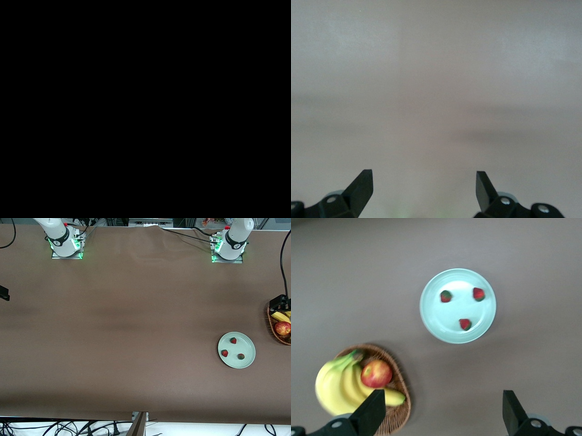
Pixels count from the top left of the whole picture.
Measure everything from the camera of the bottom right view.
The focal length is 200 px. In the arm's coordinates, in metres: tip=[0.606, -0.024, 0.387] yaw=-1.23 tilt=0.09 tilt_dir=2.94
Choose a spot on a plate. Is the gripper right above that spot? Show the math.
Plate: pixel (440, 322)
Spot straight below the gripper: (459, 318)
Offset right in the picture ≈ -0.053 m
Offset up in the picture ≈ -0.008 m
Picture right, in the arm's axes = (cos(yaw), sin(yaw)) = (cos(-1.23), sin(-1.23)) = (0.334, -0.942)
Picture up, in the arm's axes = (-sin(yaw), cos(yaw)) = (0.942, 0.334)
Move = offset right · picture right + offset up · picture up = -0.053 · (0.334, -0.942) + (-0.008) · (0.942, 0.334) = (-0.025, 0.047) m
New position = tip + move = (0.606, -0.024) + (-0.025, 0.047) = (0.581, 0.023) m
Distance to move = √((-0.025)² + 0.047²) = 0.053 m
Lined up (within 0.02 m)? 0.053 ≥ 0.02, so no
